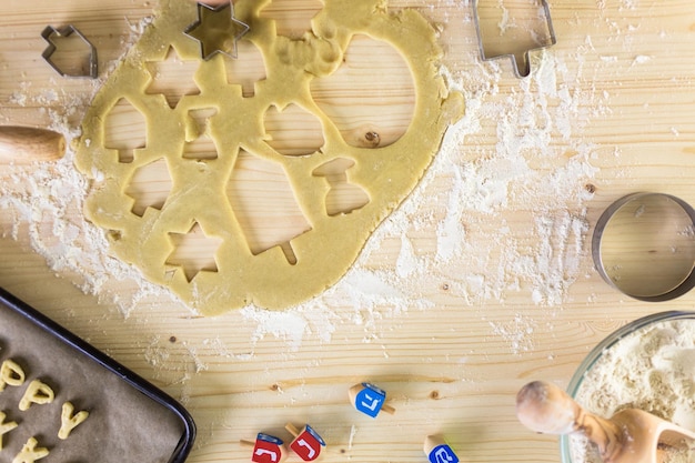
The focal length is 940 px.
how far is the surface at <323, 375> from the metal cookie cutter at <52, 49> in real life 340 millimeters
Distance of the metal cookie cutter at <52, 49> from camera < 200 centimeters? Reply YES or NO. YES
